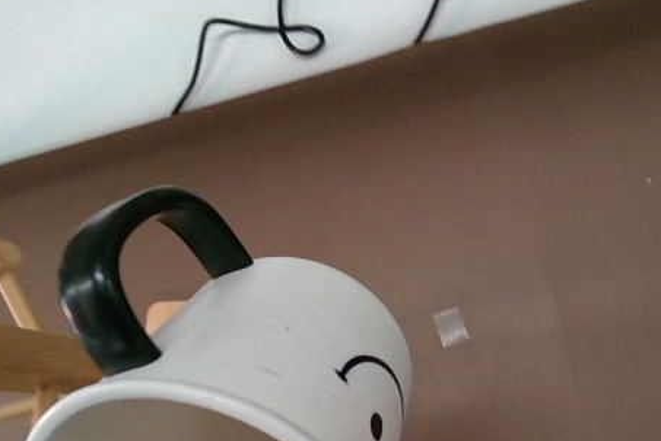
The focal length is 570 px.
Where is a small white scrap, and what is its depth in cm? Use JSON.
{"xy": [450, 321], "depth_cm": 50.2}
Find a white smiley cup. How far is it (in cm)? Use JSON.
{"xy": [219, 437], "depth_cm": 21.5}
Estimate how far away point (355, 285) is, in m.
0.196
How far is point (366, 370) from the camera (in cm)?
17.5
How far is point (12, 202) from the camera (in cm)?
60.3
